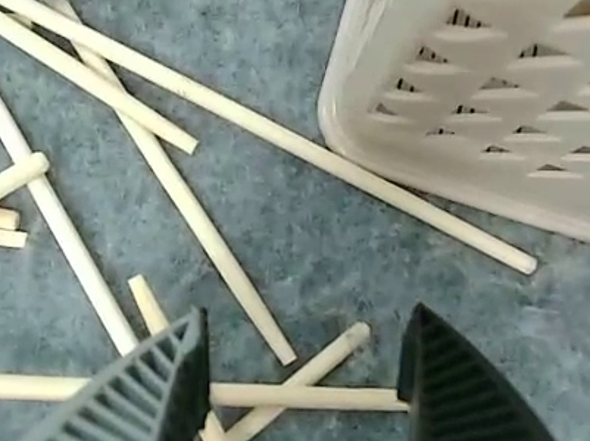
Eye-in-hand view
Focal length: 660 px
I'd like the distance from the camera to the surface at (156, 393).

10.8 centimetres

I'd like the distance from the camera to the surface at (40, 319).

19.0 centimetres

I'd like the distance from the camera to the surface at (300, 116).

21.7 centimetres

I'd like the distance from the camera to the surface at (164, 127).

19.9 centimetres

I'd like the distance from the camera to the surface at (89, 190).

20.2 centimetres

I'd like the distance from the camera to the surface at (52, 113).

20.6 centimetres

